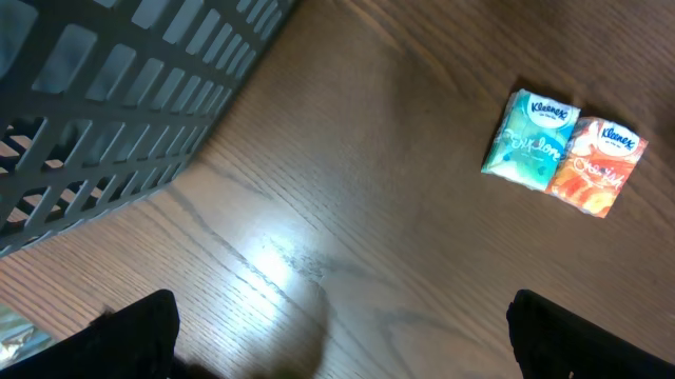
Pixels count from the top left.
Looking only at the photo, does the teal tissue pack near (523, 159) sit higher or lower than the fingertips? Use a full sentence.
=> The teal tissue pack near (523, 159) is higher in the photo.
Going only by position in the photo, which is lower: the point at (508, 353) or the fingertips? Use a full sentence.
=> In the photo, the point at (508, 353) appears lower than the fingertips.
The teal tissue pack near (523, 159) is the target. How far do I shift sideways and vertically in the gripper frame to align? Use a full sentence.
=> In the end effector's frame, pointing the fingers straight at the teal tissue pack near (523, 159) calls for a shift of 15 centimeters to the right and 3 centimeters down.
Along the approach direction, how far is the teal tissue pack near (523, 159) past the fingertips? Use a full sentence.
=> Depth-wise, along the approach, the teal tissue pack near (523, 159) lies in front of the fingers by 20 centimeters.
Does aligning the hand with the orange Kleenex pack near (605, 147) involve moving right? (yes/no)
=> Yes.
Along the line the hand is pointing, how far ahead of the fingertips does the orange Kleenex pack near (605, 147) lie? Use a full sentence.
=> In the gripper's forward direction, the gap from the tips to the orange Kleenex pack near (605, 147) measures 20 centimeters.
